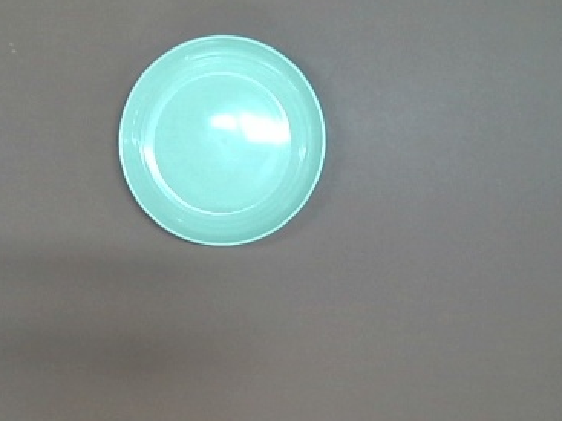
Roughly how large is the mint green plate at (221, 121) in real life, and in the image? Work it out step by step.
Physical size ≈ 20.0 cm
Opposite edges: (222, 35), (222, 245)
Size in the image = 245 - 35 = 210 px
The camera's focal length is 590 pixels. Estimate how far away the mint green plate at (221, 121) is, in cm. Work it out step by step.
Distance from the camera = focal length · physical size / size in the image = 590 · 20.0 / 210 = 56.2 cm
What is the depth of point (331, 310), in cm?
61.6
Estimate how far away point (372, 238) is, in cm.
60.2
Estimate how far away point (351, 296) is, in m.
0.613
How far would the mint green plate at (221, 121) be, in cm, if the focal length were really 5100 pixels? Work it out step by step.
Distance from the camera = focal length · physical size / size in the image = 5100 · 20.0 / 210 = 485.7 cm
